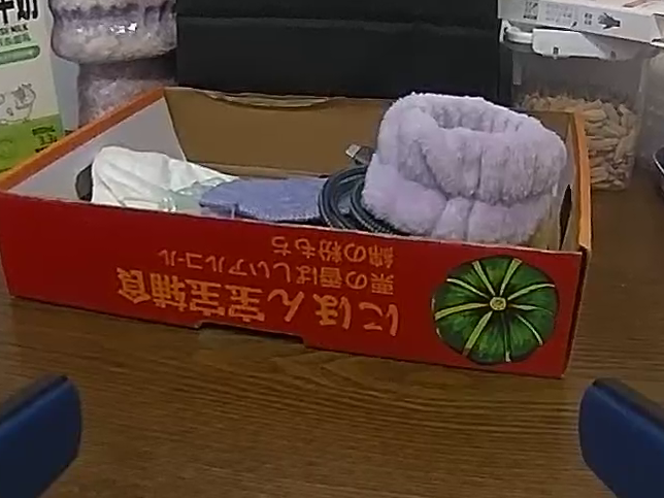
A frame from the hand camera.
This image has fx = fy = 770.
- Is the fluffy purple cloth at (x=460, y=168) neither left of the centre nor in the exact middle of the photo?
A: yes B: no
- A: yes
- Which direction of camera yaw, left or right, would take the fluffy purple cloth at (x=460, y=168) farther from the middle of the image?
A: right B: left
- B: left
